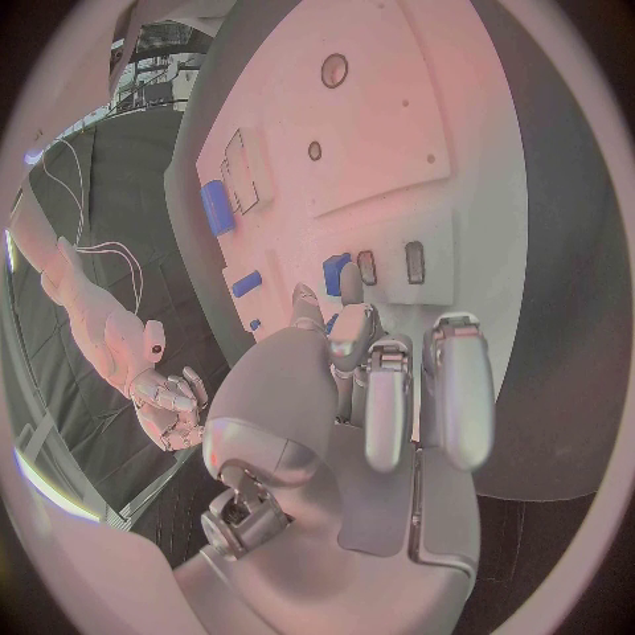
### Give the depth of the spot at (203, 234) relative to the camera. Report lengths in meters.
about 0.337 m

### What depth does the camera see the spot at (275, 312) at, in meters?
about 0.236 m

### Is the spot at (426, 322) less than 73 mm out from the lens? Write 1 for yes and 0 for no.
0

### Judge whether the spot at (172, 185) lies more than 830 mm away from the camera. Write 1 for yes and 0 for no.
0

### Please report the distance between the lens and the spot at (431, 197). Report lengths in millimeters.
about 90 mm

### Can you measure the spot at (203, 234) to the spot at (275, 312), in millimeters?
about 271 mm

